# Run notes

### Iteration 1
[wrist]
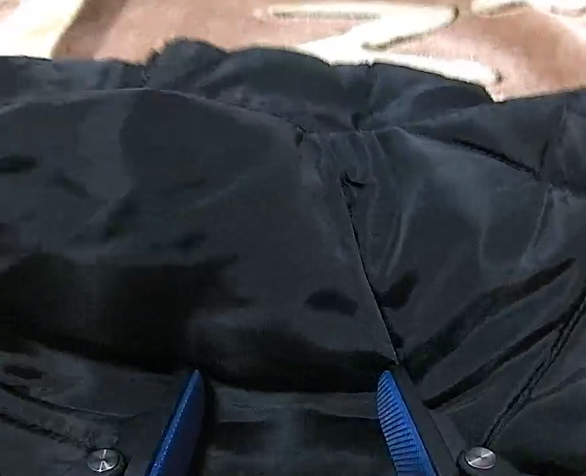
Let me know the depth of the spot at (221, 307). 11.3 cm
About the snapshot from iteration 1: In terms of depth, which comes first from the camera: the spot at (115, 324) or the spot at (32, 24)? The spot at (115, 324)
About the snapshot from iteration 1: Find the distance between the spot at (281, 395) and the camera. 11.4 cm

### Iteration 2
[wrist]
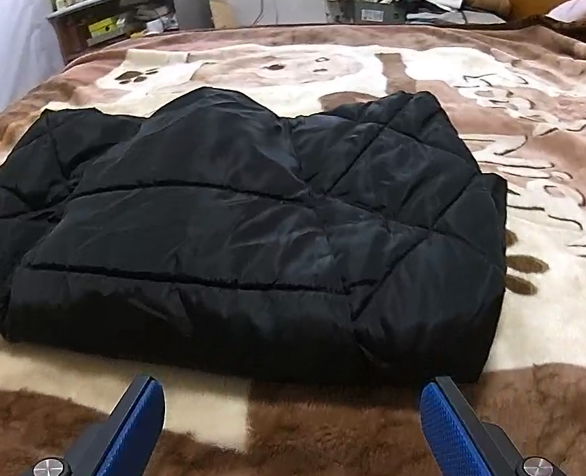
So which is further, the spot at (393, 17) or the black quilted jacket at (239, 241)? The spot at (393, 17)
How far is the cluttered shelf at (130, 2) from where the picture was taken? 170.5 cm
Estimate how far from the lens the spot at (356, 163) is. 36.7 cm
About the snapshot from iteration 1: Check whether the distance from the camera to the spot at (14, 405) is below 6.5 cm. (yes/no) No
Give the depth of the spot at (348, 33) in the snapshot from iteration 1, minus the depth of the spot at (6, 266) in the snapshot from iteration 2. -7.6 cm
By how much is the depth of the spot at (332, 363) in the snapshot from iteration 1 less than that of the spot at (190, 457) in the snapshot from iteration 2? 14.2 cm
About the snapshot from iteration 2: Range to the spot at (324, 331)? 26.6 cm
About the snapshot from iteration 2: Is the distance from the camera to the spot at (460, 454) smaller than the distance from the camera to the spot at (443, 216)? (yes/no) Yes
